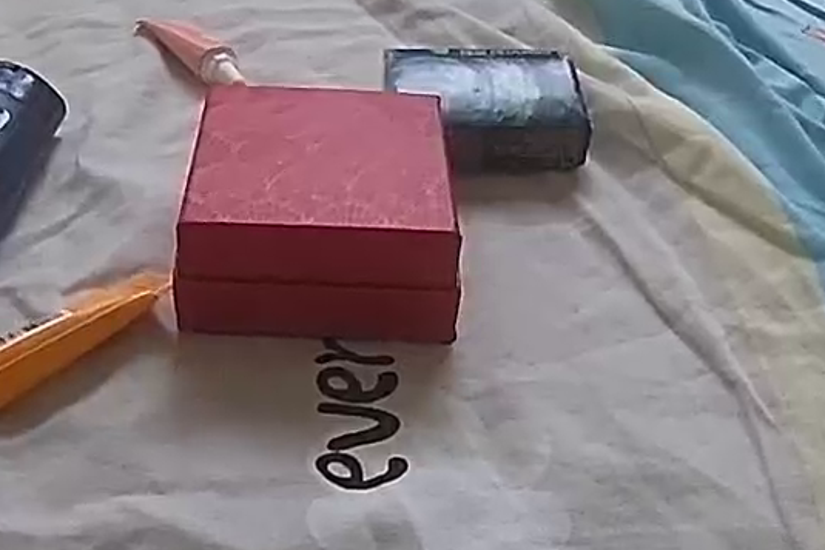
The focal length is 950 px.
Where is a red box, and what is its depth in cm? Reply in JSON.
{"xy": [321, 222], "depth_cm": 22.2}
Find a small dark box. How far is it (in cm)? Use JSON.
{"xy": [518, 110], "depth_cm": 28.2}
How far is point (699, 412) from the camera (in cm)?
21.7
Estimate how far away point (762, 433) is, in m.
0.210
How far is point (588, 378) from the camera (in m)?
0.229
